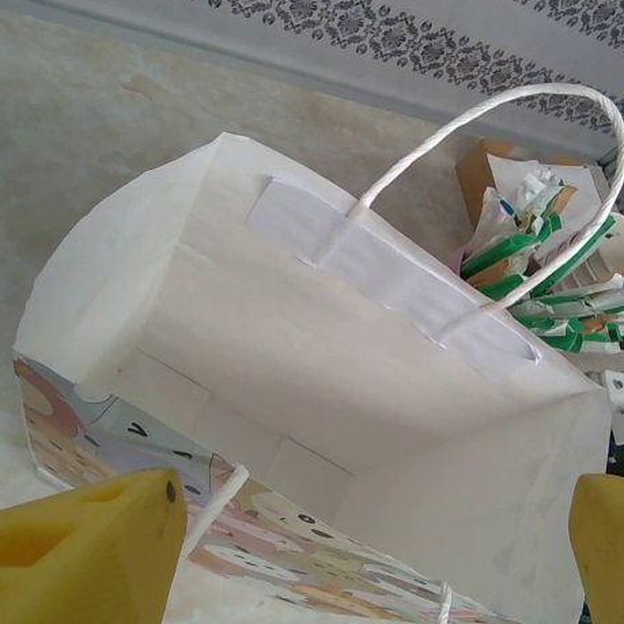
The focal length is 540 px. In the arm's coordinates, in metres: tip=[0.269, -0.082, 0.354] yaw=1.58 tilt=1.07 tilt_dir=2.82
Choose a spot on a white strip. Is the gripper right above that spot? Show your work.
White strip: at (222, 498)
Spot straight below the gripper: (116, 579)
Gap right in the picture ≈ -0.010 m (measured in the arm's xy plane; from this camera angle, the point appears right of the landing spot)
Gap up in the picture ≈ 0.009 m
Picture right, in the arm's axes = (cos(yaw), sin(yaw)) = (cos(1.58), sin(1.58)) = (-0.009, 1.000)
Picture up, in the arm's axes = (-sin(yaw), cos(yaw)) = (-1.000, -0.009)
Move = gap right × picture right + gap up × picture up = -0.010 × (-0.009, 1.000) + 0.009 × (-1.000, -0.009) = (-0.009, -0.010) m
Goal = tip + move = (0.269, -0.082) + (-0.009, -0.010) = (0.260, -0.092) m
Distance to move = √((-0.009)² + (-0.010)²) = 0.013 m
Lined up (within 0.02 m)? 0.013 < 0.02, so yes
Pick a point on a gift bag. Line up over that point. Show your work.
Gift bag: at (378, 443)
Spot straight below the gripper: (116, 579)
Gap right in the picture ≈ 0.150 m
Gap up in the picture ≈ 0.093 m
Picture right, in the arm's axes = (cos(yaw), sin(yaw)) = (cos(1.58), sin(1.58)) = (-0.009, 1.000)
Picture up, in the arm's axes = (-sin(yaw), cos(yaw)) = (-1.000, -0.009)
Move = gap right × picture right + gap up × picture up = 0.150 × (-0.009, 1.000) + 0.093 × (-1.000, -0.009) = (-0.094, 0.149) m
Goal = tip + move = (0.269, -0.082) + (-0.094, 0.149) = (0.175, 0.067) m
Distance to move = √((-0.094)² + 0.149²) = 0.176 m
Lined up already (within 0.02 m)? 0.176 ≥ 0.02, so no
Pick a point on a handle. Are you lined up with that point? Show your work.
Handle: at (553, 87)
Spot straight below the gripper: (116, 579)
Gap right in the picture ≈ 0.086 m
Gap up in the picture ≈ 0.169 m
Picture right, in the arm's axes = (cos(yaw), sin(yaw)) = (cos(1.58), sin(1.58)) = (-0.009, 1.000)
Picture up, in the arm's axes = (-sin(yaw), cos(yaw)) = (-1.000, -0.009)
Move = gap right × picture right + gap up × picture up = 0.086 × (-0.009, 1.000) + 0.169 × (-1.000, -0.009) = (-0.170, 0.084) m
Goal = tip + move = (0.269, -0.082) + (-0.170, 0.084) = (0.099, 0.002) m
Distance to move = √((-0.170)² + 0.084²) = 0.190 m
Lined up (within 0.02 m)? 0.190 ≥ 0.02, so no
